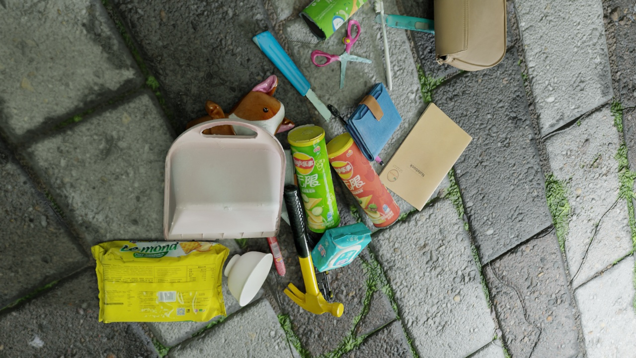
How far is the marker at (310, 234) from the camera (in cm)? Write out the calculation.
Edges: (282, 211), (315, 245)
Physical size across the line of sight ≈ 10.1 cm
Size in the image = sqrt((315 - 282)^2 + (245 - 211)^2) = 47 px
Focal length ≈ 460 px
Depth = focal length * physical size / size in the image = 460 * 10.1 / 47 = 98.9 cm
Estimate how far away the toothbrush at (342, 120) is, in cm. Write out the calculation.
Edges: (328, 104), (383, 164)
Physical size across the line of sight ≈ 17.1 cm
Size in the image = sqrt((383 - 328)^2 + (164 - 104)^2) = 81 px
Depth = focal length * physical size / size in the image = 460 * 17.1 / 81 = 97.1 cm
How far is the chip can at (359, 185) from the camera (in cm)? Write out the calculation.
Edges: (332, 138), (392, 223)
Physical size across the line of sight ≈ 21.9 cm
Size in the image = sqrt((392 - 332)^2 + (223 - 138)^2) = 104 px
Depth = focal length * physical size / size in the image = 460 * 21.9 / 104 = 96.9 cm
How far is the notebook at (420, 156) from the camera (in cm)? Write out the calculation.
Edges: (452, 119), (397, 195)
Physical size across the line of sight ≈ 21.0 cm
Size in the image = sqrt((452 - 397)^2 + (195 - 119)^2) = 94 px
Depth = focal length * physical size / size in the image = 460 * 21.0 / 94 = 102.8 cm
